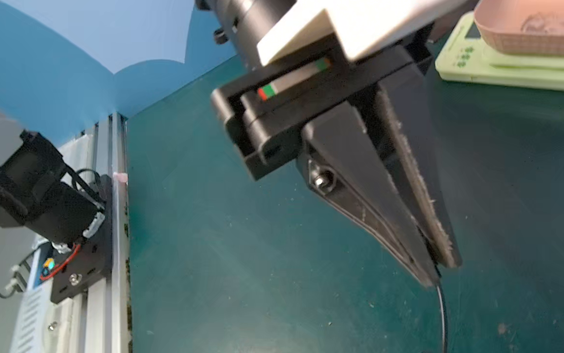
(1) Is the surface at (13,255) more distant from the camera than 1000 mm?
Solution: no
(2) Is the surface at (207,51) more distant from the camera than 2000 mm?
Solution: no
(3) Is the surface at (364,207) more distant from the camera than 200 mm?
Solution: no
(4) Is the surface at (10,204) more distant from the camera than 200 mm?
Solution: yes
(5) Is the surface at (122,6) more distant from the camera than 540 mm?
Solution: yes
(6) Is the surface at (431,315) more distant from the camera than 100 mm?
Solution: yes
